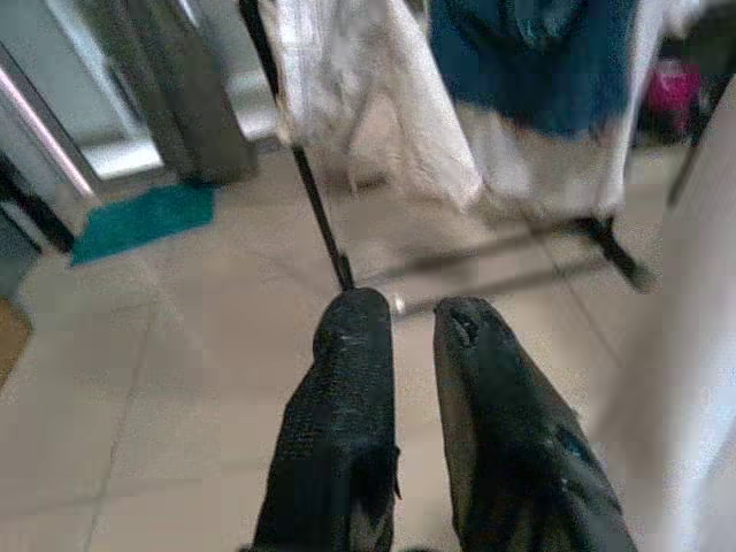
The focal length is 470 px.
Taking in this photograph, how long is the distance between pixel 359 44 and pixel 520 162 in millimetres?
460

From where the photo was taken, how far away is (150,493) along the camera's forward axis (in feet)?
2.917

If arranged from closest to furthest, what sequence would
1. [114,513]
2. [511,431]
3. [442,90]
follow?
[511,431]
[442,90]
[114,513]

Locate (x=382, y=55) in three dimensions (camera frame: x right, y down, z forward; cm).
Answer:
(1.4, -32.5, 68.1)

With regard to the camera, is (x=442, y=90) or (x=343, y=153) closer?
(x=442, y=90)

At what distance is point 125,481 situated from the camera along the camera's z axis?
3.002 feet

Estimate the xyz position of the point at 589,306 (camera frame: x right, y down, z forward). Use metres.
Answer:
(0.482, 0.064, 1.036)

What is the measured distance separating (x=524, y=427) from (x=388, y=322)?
0.030m

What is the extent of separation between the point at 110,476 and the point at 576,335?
3.265 ft

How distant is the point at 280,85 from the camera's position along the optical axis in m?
0.702

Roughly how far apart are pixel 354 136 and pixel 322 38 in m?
0.192

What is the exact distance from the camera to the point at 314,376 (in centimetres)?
6.5

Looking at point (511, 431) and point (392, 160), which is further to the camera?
point (392, 160)

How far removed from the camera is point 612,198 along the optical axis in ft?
2.924

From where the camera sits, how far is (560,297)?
106.8cm

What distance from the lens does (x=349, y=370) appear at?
0.212 feet

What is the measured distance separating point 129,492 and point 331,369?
1.034m

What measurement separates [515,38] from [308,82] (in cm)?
32.3

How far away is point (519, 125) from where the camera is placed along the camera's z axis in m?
0.896

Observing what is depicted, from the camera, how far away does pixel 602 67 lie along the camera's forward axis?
74.1 cm

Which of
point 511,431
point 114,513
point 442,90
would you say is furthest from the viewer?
point 114,513

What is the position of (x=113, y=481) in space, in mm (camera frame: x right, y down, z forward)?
(-513, 403, 920)
